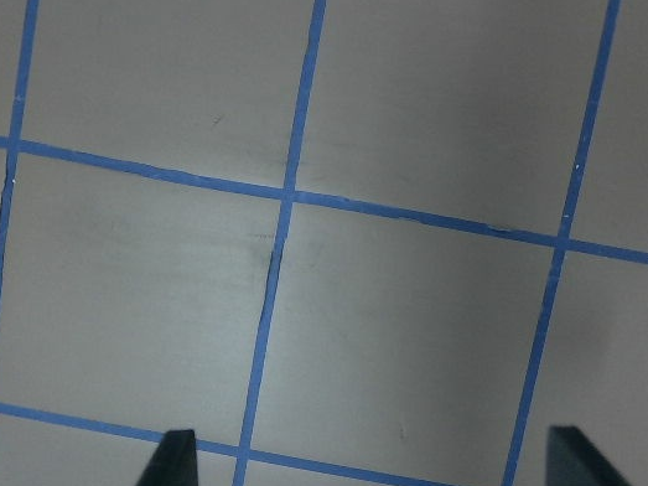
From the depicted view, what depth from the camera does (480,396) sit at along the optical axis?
20.15 inches

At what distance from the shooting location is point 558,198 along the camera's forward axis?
490 millimetres

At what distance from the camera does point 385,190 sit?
492mm

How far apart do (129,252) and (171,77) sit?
0.155m

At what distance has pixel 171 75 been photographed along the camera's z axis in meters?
0.483

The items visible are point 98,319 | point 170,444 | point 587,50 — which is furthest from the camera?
point 98,319

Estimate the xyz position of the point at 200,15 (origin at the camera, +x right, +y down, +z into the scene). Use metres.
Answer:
(-0.104, -0.191, 0.477)

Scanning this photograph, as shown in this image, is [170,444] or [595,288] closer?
[170,444]

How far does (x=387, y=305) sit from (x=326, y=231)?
0.084m

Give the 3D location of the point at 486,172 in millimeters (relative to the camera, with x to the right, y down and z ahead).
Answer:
(139, -60, 488)

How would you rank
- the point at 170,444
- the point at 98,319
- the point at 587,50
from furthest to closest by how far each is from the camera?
the point at 98,319 → the point at 587,50 → the point at 170,444

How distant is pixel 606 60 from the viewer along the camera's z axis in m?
0.475

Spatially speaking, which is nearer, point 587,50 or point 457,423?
point 587,50

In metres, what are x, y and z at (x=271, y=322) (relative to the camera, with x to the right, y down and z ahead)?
(-0.046, 0.071, 0.507)

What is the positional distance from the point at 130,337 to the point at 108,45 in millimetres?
253

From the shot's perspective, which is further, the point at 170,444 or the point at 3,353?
the point at 3,353

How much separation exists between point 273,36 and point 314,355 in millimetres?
277

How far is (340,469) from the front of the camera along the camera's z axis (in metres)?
0.522

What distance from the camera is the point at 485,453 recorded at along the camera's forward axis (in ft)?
1.699

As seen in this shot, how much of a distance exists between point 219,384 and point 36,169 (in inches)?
9.73

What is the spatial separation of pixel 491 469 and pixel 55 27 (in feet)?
1.776

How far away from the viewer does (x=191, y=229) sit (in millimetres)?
499

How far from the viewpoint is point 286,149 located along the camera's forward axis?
48.9 cm
